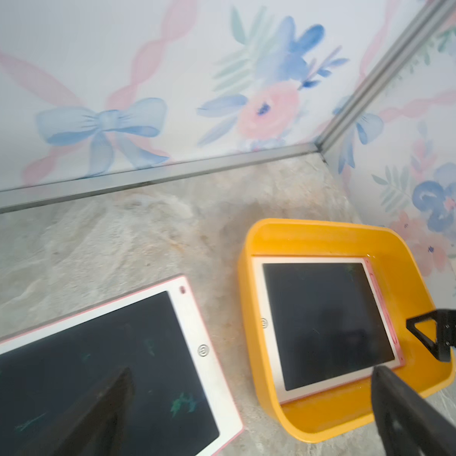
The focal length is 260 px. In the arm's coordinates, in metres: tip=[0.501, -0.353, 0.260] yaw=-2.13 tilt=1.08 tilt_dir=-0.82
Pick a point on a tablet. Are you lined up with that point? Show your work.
Tablet: pixel (109, 379)
Going straight down, the gripper lands at: (160, 392)
Offset right in the picture ≈ -0.047 m
Offset up in the picture ≈ -0.001 m
Picture right, in the arm's axes = (cos(yaw), sin(yaw)) = (cos(-2.13), sin(-2.13)) = (-0.531, -0.848)
Picture up, in the arm's axes = (-sin(yaw), cos(yaw)) = (0.848, -0.531)
Move = offset right · picture right + offset up · picture up = -0.047 · (-0.531, -0.848) + (-0.001) · (0.848, -0.531) = (0.024, 0.040) m
New position = tip + move = (0.501, -0.353) + (0.024, 0.040) = (0.525, -0.313) m
Distance to move = √(0.024² + 0.040²) = 0.047 m
Lined up (within 0.02 m)? 0.047 ≥ 0.02, so no
